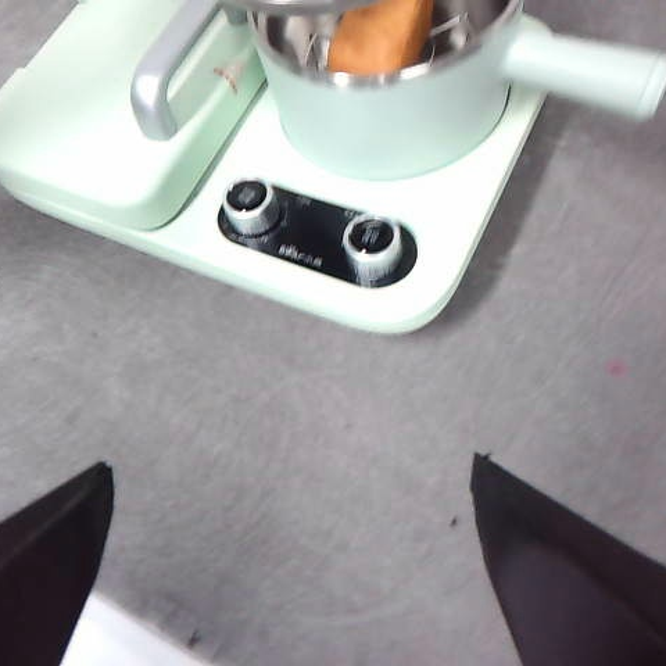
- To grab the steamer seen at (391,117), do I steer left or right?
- right
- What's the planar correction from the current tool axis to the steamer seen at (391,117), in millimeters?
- right by 55 mm; up by 57 mm
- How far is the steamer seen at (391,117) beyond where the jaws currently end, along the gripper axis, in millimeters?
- approximately 263 mm
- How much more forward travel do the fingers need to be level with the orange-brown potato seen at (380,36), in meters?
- approximately 0.289 m
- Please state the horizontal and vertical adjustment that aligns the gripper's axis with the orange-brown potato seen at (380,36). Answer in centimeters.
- right by 5.0 cm; up by 9.9 cm
